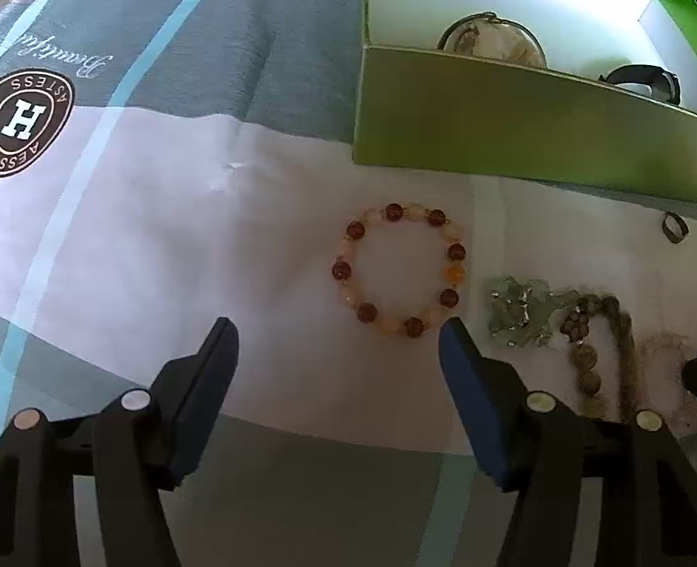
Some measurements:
The distance between the lens and pixel <593, 77> is 20.7 cm.
The distance from the camera to pixel <553, 421> is 7.3 cm.
Along the optical axis, pixel <272, 272> is offset behind pixel <130, 515> by 11.2 cm.
Comparing pixel <266, 174> and pixel <189, 547>, the smaller distance from the camera belongs to pixel <189, 547>.
